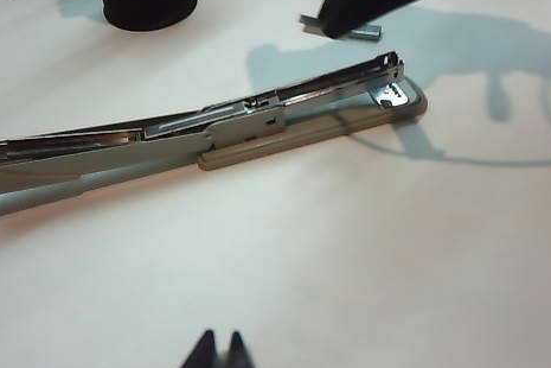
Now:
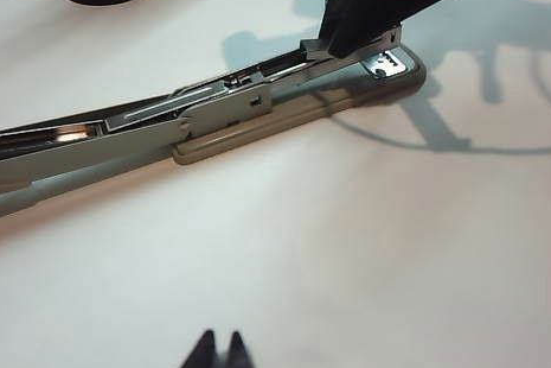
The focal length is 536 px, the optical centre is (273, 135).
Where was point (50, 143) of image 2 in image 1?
[98, 144]
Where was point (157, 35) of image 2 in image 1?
[188, 58]
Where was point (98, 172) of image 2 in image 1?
[136, 176]
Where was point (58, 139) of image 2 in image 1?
[105, 142]
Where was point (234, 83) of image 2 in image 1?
[253, 104]
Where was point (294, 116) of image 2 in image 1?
[304, 133]
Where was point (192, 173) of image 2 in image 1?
[214, 178]
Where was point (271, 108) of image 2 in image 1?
[284, 128]
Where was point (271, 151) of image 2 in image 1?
[284, 162]
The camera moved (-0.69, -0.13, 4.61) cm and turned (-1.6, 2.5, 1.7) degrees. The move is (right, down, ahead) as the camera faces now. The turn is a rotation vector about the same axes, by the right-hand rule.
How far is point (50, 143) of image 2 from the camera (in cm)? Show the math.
Same point in image 1: (98, 144)
Lens distortion: small
Corrected for the turn = (98, 144) rotated by (1.6, -2.5, -1.7) degrees = (72, 135)
Parallax in x = 72 − 50 = 22 px
Pixels from centre = 72 − 273 = -201 px
Depth = (focal length × move right − pixels from centre × move ahead) ÷ parallax = (536 × (-0.69) − (-201) × 4.61) ÷ 22 = (-369.84 − (-926.61)) ÷ 22 = 556.77 ÷ 22 = 25.3 cm
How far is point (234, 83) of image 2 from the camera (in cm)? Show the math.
Same point in image 1: (253, 104)
Lens distortion: small
Corrected for the turn = (253, 104) rotated by (1.6, -2.5, -1.7) degrees = (228, 90)
Parallax in y = 90 − 83 = 7 px, too small to triangulate
Estimated depth ≈ 28.8 cm
